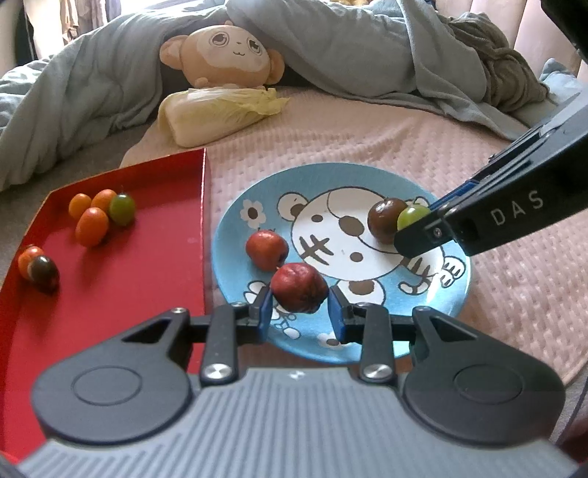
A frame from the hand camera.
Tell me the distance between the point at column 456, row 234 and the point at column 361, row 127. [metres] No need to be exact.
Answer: 0.34 metres.
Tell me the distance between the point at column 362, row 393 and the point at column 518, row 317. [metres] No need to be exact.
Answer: 0.21 metres.
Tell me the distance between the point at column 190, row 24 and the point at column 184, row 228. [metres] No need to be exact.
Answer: 0.44 metres.
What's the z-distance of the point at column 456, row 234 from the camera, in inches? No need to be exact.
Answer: 3 inches.
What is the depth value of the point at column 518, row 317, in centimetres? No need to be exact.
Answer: 17 centimetres.
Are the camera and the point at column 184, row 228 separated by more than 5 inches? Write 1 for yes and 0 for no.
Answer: 1
